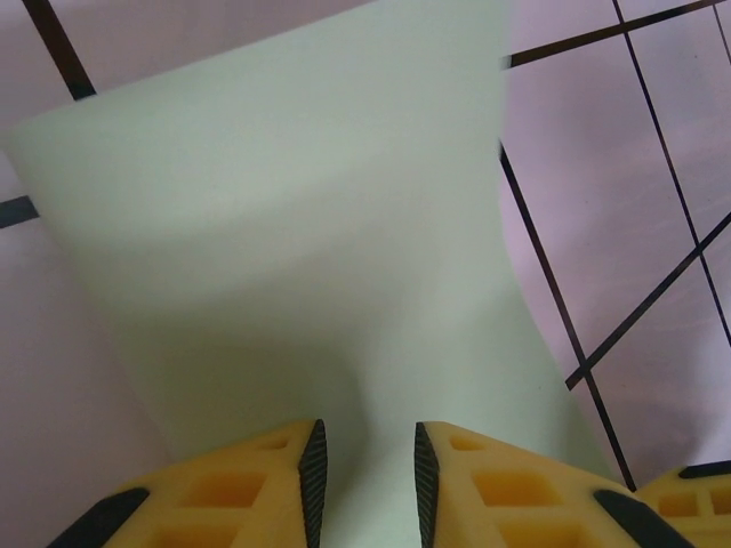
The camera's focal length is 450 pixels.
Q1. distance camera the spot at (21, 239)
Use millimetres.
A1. 74 millimetres

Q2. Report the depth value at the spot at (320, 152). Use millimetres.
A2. 103 millimetres

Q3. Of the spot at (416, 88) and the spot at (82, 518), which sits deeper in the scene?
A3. the spot at (416, 88)

